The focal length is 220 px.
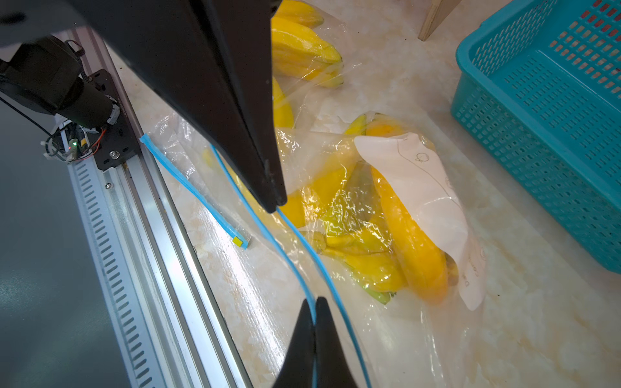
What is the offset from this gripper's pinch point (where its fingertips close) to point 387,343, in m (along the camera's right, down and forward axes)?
(0.095, 0.133, 0.179)

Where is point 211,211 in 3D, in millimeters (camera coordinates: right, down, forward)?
(-155, 34, 333)

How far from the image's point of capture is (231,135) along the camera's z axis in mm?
68

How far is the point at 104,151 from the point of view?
14.57 inches

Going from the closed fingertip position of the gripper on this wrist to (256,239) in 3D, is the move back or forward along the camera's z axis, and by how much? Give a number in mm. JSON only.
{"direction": "forward", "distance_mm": 226}

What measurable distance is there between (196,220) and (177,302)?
0.355 feet

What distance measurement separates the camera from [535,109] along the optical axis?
342 millimetres

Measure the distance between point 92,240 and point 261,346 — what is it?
308 mm

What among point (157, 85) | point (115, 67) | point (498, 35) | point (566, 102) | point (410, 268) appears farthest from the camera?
point (115, 67)

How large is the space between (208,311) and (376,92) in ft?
1.348

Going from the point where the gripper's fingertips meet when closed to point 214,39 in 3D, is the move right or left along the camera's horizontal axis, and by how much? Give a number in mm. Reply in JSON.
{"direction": "left", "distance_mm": 25}

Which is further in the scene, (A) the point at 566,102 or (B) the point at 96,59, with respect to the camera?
(B) the point at 96,59

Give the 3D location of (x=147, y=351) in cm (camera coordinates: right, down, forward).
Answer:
(-22.1, 20.7, 29.2)

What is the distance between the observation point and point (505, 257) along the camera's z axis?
29.2cm

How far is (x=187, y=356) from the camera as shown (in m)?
0.287

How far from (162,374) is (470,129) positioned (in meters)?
0.537

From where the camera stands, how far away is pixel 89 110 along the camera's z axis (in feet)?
1.133

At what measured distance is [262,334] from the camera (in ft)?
0.943

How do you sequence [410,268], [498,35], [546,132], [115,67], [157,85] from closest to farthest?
[157,85], [410,268], [546,132], [498,35], [115,67]

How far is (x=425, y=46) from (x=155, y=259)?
0.562 meters

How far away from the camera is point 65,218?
13.89 inches

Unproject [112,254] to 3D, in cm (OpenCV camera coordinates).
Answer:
(-30.5, 9.6, 33.1)

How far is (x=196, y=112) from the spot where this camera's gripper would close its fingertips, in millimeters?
85

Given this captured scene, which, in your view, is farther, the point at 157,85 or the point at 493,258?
the point at 493,258

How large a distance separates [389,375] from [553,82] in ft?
1.595

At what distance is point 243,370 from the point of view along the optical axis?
279 millimetres

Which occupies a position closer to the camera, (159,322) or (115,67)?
(159,322)
